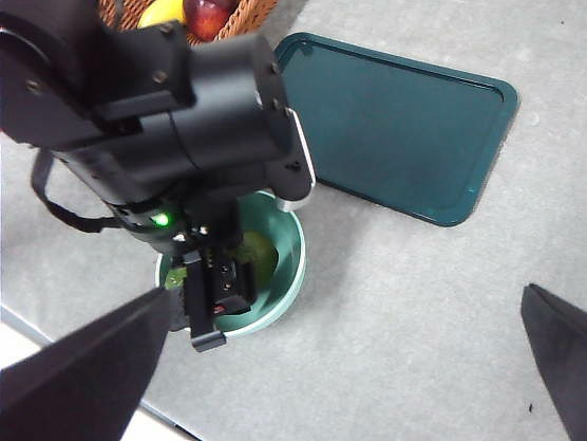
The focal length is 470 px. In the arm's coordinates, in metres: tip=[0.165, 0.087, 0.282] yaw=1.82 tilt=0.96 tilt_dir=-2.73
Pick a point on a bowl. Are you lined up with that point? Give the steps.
Bowl: pixel (290, 272)
Spot straight below the gripper: (425, 424)
Offset right in the image ≈ -0.097 m
Offset up in the image ≈ 0.106 m
Image right, in the arm's axes = (cos(yaw), sin(yaw)) = (cos(1.82), sin(1.82)) = (-0.247, 0.969)
Image up, in the arm's axes = (-sin(yaw), cos(yaw)) = (-0.969, -0.247)
Move = offset right * image right + offset up * image up = -0.097 * (-0.247, 0.969) + 0.106 * (-0.969, -0.247) = (-0.079, -0.120) m
New position = tip + move = (0.165, 0.087) + (-0.079, -0.120) = (0.086, -0.033) m
Length of the move = sqrt((-0.079)^2 + (-0.120)^2) = 0.144 m
Lined up (within 0.02 m)? 0.144 >= 0.02, so no
